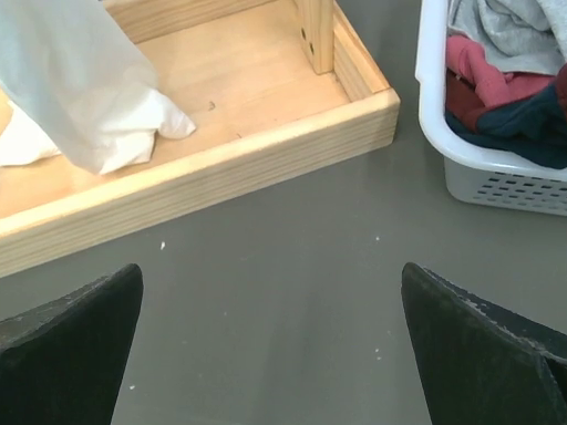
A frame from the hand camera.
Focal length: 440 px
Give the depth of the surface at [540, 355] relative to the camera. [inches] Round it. 3
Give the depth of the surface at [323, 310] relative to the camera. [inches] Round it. 12
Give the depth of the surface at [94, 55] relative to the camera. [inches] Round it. 13
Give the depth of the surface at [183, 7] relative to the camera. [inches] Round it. 17
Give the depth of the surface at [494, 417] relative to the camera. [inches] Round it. 3
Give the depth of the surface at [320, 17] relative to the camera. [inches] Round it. 14
